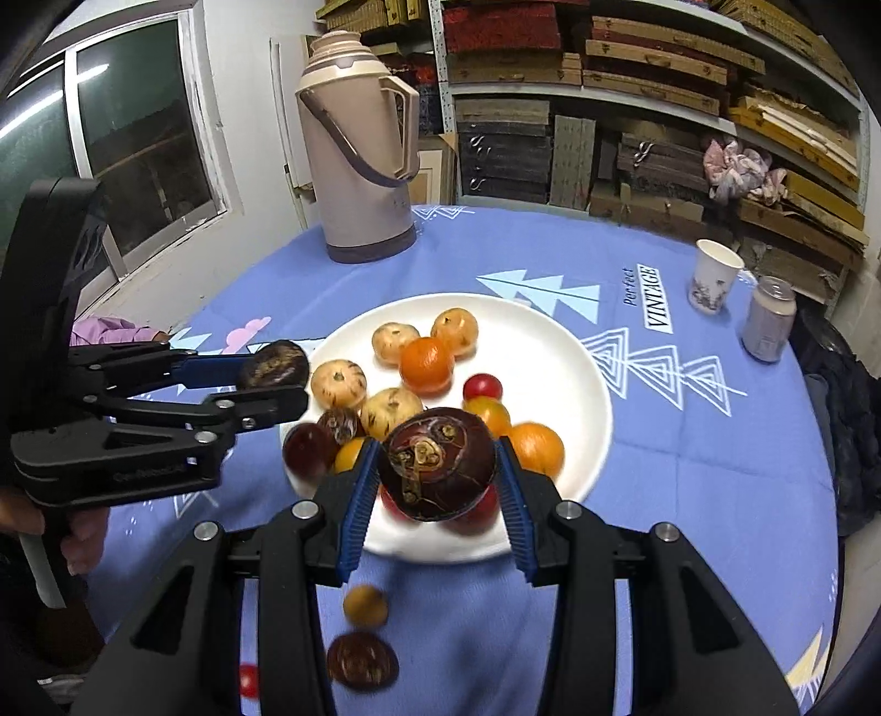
From the camera's viewpoint, the closer of the white plate at pixel (552, 381) and the tan thermos jug at pixel (362, 162) is the white plate.
For the dark brown fruit at pixel (439, 458), the width is 39 millimeters.
